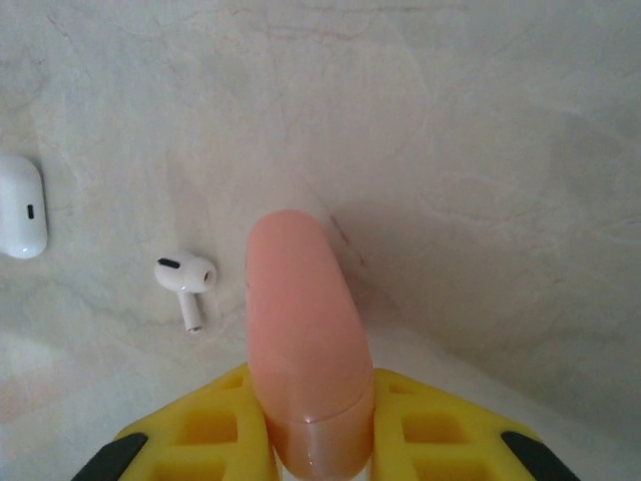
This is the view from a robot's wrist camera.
If the image is split into two equal columns numbered 0 and 1 from the left, which holds the white earbud at (183,273), column 0 or column 1?
column 0
If I poke the white charging case at (23,220) on its right side, will it slide toward the centre of the photo?
no
